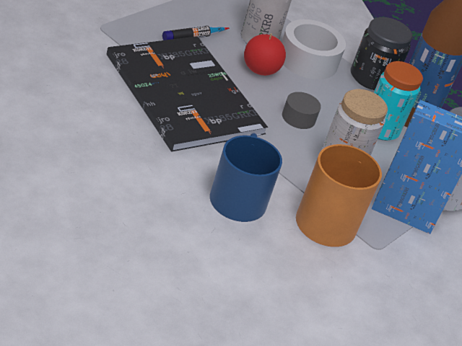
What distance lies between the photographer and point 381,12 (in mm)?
3286

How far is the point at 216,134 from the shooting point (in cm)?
138.7

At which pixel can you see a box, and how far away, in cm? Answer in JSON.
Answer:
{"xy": [423, 169], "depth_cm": 129.2}

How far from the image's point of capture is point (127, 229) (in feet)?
4.032

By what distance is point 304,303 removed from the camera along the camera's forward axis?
3.946 ft

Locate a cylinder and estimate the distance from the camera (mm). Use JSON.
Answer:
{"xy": [301, 110], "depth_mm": 1450}

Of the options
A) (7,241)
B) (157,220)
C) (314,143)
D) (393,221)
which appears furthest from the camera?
(314,143)

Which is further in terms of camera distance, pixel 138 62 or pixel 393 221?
pixel 138 62

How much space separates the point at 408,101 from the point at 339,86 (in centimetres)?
16.7

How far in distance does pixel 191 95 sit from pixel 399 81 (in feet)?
1.026

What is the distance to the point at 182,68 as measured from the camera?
1490 mm

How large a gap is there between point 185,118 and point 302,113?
0.596 ft

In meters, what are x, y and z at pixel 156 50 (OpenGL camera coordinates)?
(-0.119, 0.196, -1.510)

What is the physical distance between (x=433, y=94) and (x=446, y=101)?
1528 mm

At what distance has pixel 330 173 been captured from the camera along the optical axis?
1310 mm

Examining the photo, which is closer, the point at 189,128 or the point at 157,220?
the point at 157,220

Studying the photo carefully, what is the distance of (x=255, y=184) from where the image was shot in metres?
1.242

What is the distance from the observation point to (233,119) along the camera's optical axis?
1.422 metres

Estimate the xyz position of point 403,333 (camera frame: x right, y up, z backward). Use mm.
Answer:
(219, -203, -1204)
